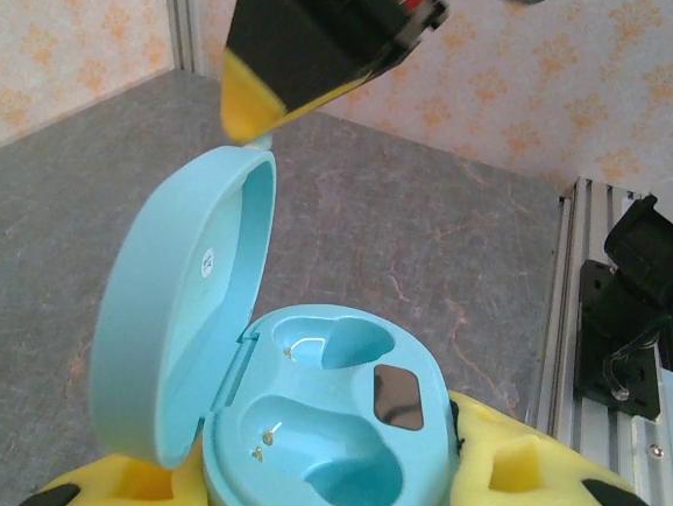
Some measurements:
What's the z-distance of the teal charging case at pixel (328, 444) from the camera? I need it in millimetres. Just the number. -> 73
When you look at this photo, can you tell me which of the two, the surface at (349, 389) or the surface at (596, 248), is positioned farther away from the camera that took it? -> surface at (596, 248)
Compute the depth difference, the surface at (561, 84) minus the surface at (387, 392). I need it in millimetres. Just the number. -> 576
Looking at this photo, is the surface at (639, 176) farther from the camera than the surface at (470, 339)? Return a boolean. -> True
Compute the norm of the vector from the surface at (596, 248) to the surface at (349, 389). I need it in millimetres. Just the number. -> 603
Give the depth of the surface at (284, 297) relative to the camera. I need it in millimetres. Just the number. -> 460
Next, the distance between the surface at (639, 176) and the teal charging case at pixel (328, 444). I need it in millimetres. Just the number. -> 769
If you stretched a string from the surface at (387, 392) straight to the surface at (470, 339), how long would it be? I need it in millimetres. Just the number. -> 396
